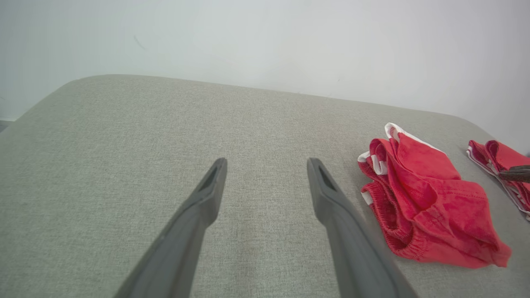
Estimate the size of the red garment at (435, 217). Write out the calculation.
True size ≈ 14.4 cm
Edge pixels: (395, 137), (459, 265)
Size in pixels = √((459 - 395)² + (265 - 137)²) = 143 px
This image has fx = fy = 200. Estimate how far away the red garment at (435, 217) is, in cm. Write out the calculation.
Depth = focal length · true size / size in pixels = 200 · 14.4 / 143 = 20.1 cm
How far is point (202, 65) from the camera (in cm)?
55.4
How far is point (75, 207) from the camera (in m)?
0.18
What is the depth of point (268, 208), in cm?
21.4
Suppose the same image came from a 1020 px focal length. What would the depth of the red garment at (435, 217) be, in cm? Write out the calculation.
Depth = focal length · true size / size in pixels = 1020 · 14.4 / 143 = 102.7 cm
